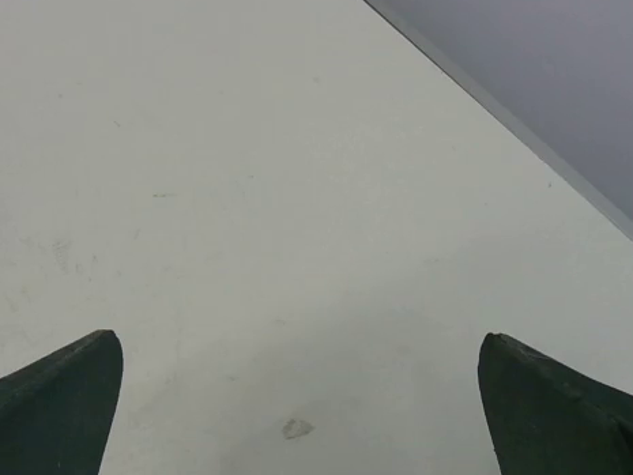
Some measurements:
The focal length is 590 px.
- From this vantage point, how far off is the point at [236, 202]? Measure in cm. A rough figure will do.
- 30 cm.
- From this vantage point, how far off is the point at [125, 144]? Measure in cm. A rough figure will do.
- 33 cm.
- From this vantage point, how far off is the point at [481, 285]? Measure in cm. A rough figure will do.
- 27 cm.
- From this vantage point, how far off is the point at [599, 219]? Measure in cm. A rough figure will do.
- 29 cm.
